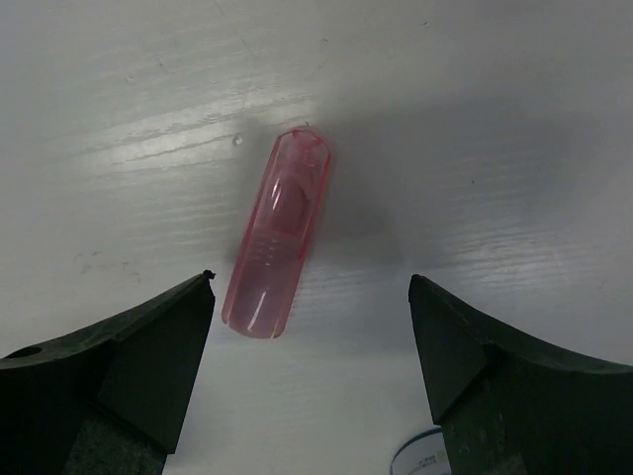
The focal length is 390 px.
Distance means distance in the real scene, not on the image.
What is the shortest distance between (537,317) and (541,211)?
48 millimetres

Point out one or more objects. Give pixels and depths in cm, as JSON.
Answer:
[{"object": "pink bar", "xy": [277, 237], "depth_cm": 14.9}]

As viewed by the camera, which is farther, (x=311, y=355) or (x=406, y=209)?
(x=311, y=355)

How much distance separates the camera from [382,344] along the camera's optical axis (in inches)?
6.86

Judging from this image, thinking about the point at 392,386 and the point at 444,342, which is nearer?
the point at 444,342

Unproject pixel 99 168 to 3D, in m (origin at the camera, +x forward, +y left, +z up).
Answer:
(0.151, 0.089, 0.026)

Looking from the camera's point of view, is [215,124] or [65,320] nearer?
[215,124]

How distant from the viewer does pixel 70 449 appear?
0.070 metres

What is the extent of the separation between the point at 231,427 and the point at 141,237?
10.7 cm

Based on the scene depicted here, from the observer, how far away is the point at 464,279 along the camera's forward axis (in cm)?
16.1

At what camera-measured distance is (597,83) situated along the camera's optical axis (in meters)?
0.132

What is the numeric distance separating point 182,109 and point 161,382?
0.094 metres

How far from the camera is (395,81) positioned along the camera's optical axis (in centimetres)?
13.5

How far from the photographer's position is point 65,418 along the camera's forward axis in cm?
6.7

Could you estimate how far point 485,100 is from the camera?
0.136 metres

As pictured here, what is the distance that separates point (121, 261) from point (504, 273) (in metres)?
0.162

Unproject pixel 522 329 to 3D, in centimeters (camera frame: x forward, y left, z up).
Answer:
(16.8, -8.6, -4.1)

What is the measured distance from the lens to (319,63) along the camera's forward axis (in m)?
0.134
